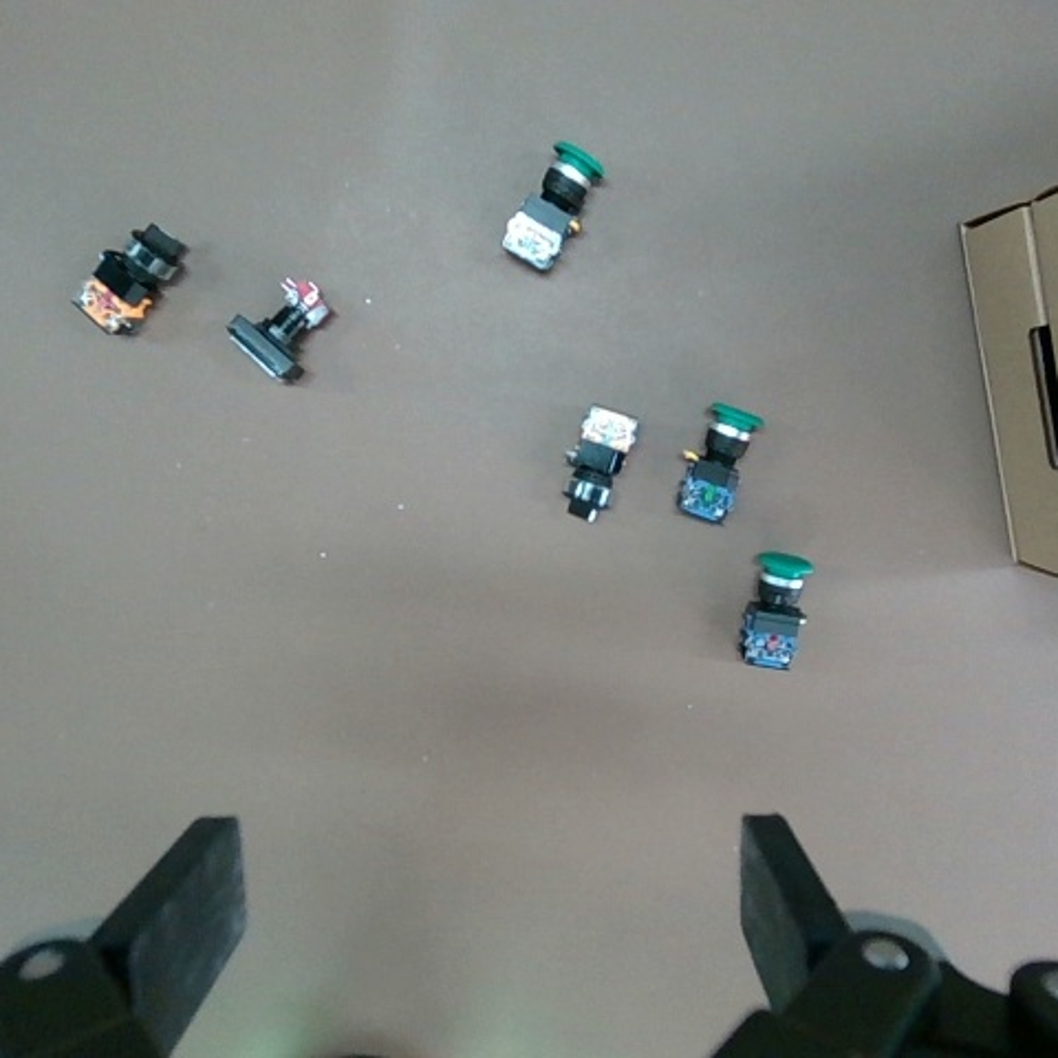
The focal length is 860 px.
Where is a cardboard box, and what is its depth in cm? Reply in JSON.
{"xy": [1023, 252], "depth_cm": 51.7}
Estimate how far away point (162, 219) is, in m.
0.589
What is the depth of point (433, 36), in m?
0.567
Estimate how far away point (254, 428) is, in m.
0.609
